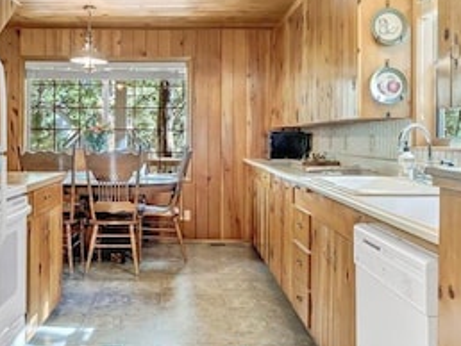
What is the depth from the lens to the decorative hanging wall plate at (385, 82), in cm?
274.8
